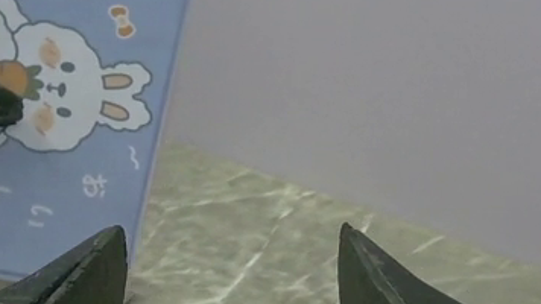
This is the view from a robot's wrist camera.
**Would pushing the lid @ (41,134) toward the gripper mean moving it leftward in the camera's view?**
no

**Sorting the image centre and the lid @ (41,134) by x descending, which comes first, the centre or the object?**
the centre

